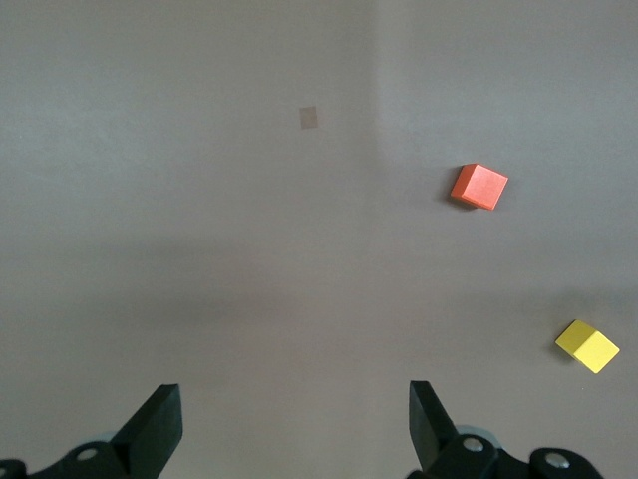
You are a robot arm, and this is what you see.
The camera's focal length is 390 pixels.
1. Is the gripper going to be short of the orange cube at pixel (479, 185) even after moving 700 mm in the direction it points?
Nope
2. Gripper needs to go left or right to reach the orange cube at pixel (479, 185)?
right
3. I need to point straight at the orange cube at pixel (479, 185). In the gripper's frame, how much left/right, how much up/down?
Right 222 mm / up 110 mm
